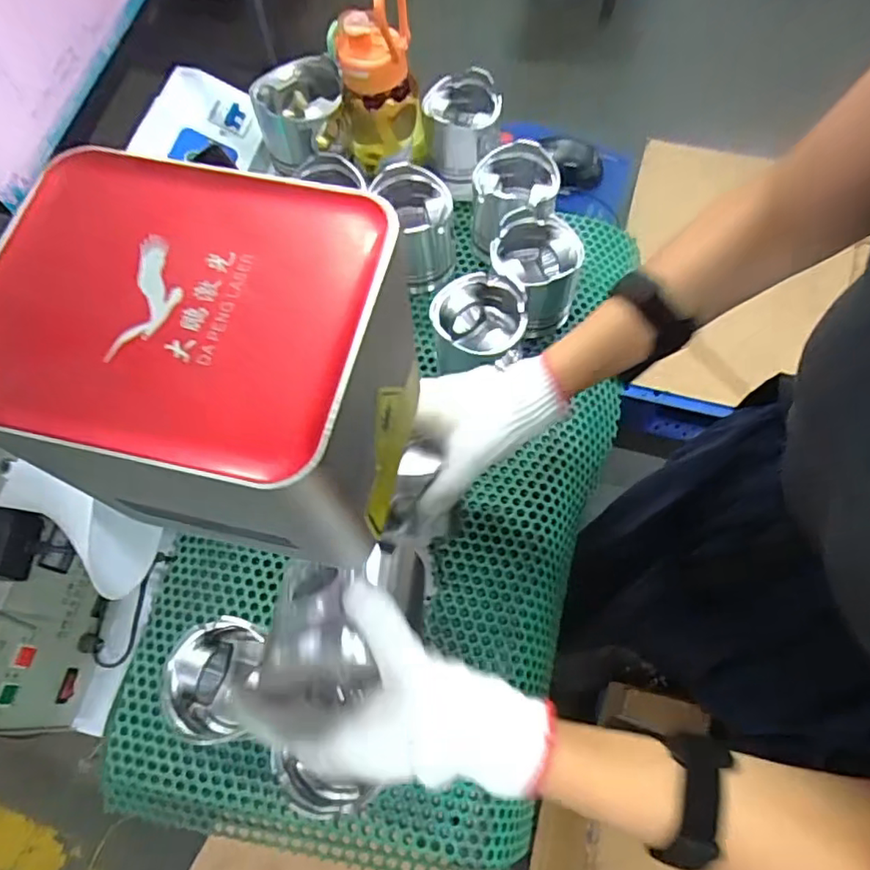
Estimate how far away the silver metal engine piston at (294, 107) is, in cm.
71.3
